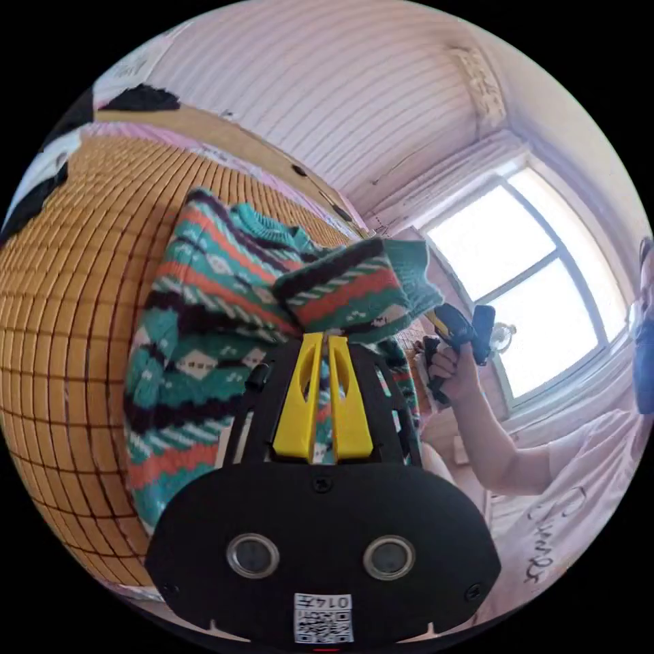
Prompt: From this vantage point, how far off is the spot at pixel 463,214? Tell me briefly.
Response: The distance from the camera to the spot at pixel 463,214 is 63.8 in.

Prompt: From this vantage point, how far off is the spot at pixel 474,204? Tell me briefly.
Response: The distance from the camera to the spot at pixel 474,204 is 59.8 in.

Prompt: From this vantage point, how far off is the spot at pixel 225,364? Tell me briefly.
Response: The distance from the camera to the spot at pixel 225,364 is 6.8 in.

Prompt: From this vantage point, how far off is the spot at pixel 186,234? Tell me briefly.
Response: The distance from the camera to the spot at pixel 186,234 is 7.2 in.

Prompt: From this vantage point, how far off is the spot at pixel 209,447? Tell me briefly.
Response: The distance from the camera to the spot at pixel 209,447 is 4.8 in.

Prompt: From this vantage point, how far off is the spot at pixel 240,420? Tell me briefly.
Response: The distance from the camera to the spot at pixel 240,420 is 2.6 in.

